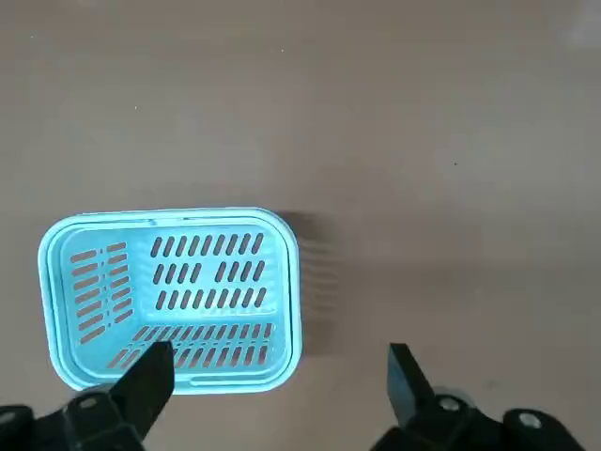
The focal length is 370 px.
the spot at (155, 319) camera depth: 63.3 centimeters
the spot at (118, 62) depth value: 59.1 centimeters
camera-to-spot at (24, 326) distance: 64.7 centimeters
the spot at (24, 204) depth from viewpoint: 62.2 centimeters
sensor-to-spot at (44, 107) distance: 60.2 centimeters
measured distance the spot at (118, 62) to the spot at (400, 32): 45.9 centimeters
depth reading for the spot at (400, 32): 57.7 centimeters
